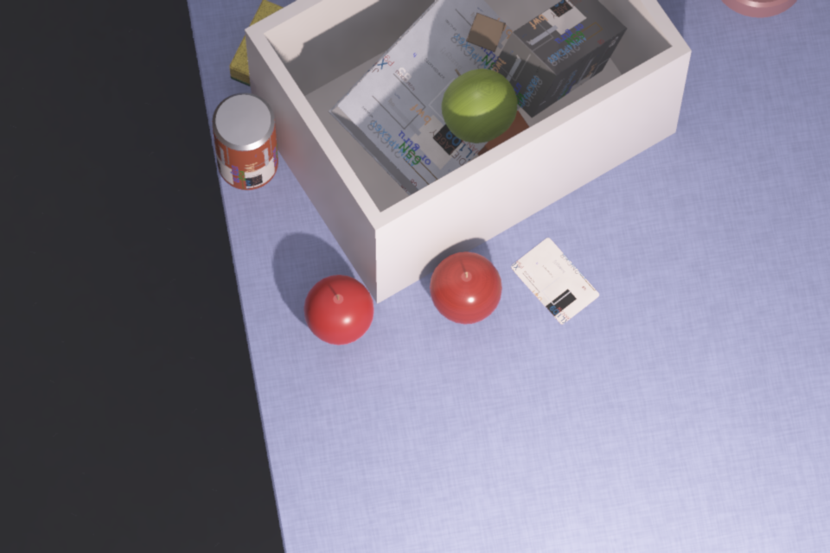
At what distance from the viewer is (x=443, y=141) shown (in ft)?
11.92

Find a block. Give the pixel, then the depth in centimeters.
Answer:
(485, 32), 363.1 centimeters

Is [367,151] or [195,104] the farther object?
[195,104]

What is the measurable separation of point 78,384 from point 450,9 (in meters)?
1.08

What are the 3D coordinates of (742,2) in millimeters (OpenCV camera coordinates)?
(358, -300, 3802)

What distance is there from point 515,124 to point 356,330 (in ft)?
0.92

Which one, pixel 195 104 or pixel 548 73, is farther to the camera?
pixel 195 104

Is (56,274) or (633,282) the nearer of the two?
(633,282)

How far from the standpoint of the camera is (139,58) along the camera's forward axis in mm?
4697

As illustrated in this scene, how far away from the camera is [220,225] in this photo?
4.61 m

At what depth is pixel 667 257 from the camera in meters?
3.73

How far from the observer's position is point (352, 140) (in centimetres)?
377.6

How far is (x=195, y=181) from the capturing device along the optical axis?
4.63 m

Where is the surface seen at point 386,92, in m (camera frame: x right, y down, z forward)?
(-0.030, -0.191, 3.620)

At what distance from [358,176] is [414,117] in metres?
0.16

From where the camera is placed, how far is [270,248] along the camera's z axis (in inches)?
147.08

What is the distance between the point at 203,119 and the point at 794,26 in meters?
1.09

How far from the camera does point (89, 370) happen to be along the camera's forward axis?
14.908ft

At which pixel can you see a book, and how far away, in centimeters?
(414, 95), 363.1 centimeters
